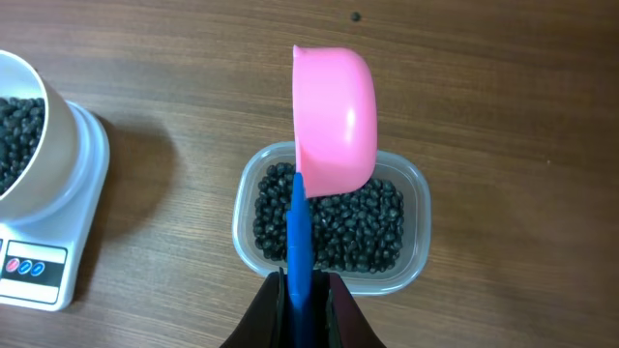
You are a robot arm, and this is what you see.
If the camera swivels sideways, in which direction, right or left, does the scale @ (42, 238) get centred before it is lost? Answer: left
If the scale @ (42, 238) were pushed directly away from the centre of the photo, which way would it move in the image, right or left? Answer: left
